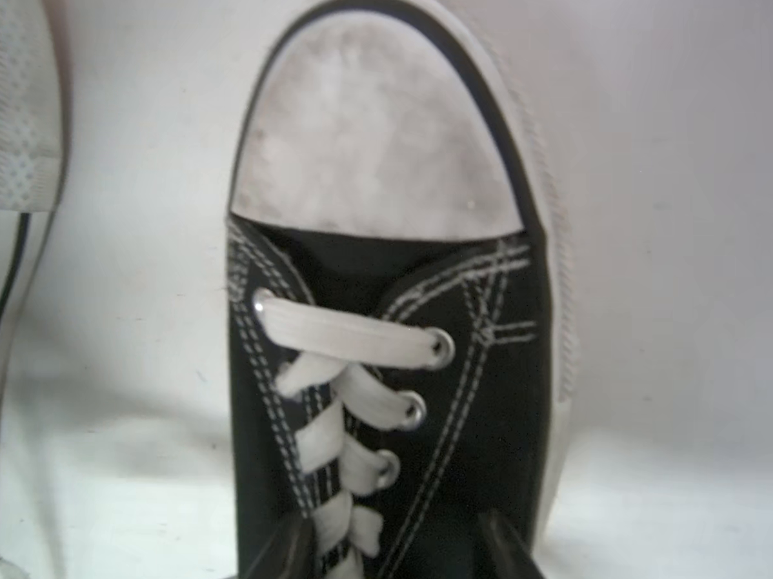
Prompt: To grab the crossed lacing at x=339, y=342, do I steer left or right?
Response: Left.

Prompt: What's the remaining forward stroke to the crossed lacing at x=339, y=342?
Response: Roughly 1.5cm.

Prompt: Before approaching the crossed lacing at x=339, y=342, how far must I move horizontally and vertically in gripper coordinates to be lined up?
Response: 1.1cm to the left and 3.8cm up.

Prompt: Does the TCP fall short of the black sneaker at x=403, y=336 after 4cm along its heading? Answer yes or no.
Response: No.

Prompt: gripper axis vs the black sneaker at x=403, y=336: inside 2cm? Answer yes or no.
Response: No.

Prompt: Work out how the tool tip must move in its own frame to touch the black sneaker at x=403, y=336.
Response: 0.3cm to the right, 3.9cm up and 1.5cm forward.

